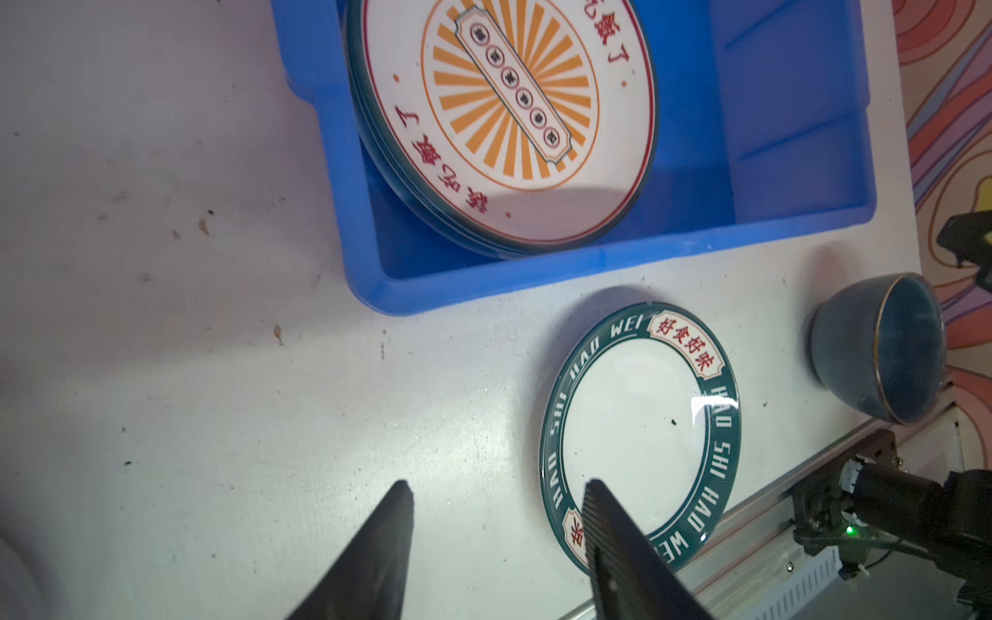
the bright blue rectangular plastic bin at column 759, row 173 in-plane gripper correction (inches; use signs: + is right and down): +9, -2
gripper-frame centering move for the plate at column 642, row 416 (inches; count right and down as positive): +5, +5
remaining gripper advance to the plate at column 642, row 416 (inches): 6
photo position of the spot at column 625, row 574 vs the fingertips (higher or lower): lower
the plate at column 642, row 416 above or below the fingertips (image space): above
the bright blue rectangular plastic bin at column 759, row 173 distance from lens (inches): 12
